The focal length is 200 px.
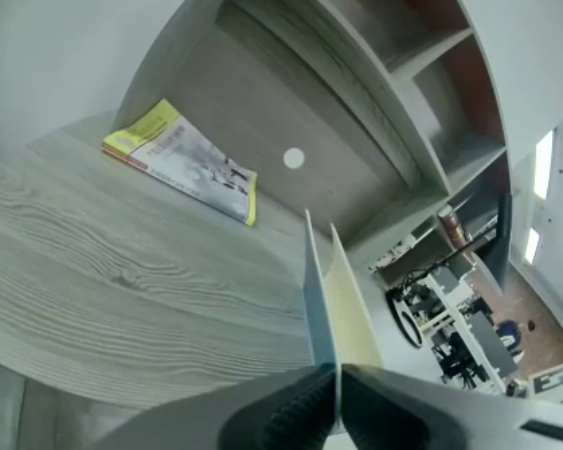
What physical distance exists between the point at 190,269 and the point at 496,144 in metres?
0.693

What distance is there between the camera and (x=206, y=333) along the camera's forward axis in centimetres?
17.5

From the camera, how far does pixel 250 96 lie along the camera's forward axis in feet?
1.323

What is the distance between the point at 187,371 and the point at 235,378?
4.3 centimetres

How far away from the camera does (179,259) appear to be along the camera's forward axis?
222mm

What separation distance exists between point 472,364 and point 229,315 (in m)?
3.317

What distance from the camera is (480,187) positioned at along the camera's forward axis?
1.664 feet

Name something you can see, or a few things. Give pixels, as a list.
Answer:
- leaf (328, 297)

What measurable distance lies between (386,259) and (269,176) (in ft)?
1.382

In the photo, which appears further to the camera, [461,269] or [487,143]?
[461,269]

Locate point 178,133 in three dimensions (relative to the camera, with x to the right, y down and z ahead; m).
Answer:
(-0.203, -0.178, 0.390)

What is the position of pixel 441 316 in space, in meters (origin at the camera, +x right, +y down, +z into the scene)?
(1.819, 1.025, 1.703)

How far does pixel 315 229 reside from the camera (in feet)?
1.896

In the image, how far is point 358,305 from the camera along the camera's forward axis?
0.126 meters

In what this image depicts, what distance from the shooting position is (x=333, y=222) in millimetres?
590

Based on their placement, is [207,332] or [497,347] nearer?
[207,332]

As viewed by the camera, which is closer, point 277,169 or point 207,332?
point 207,332

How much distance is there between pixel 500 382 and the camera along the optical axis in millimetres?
849
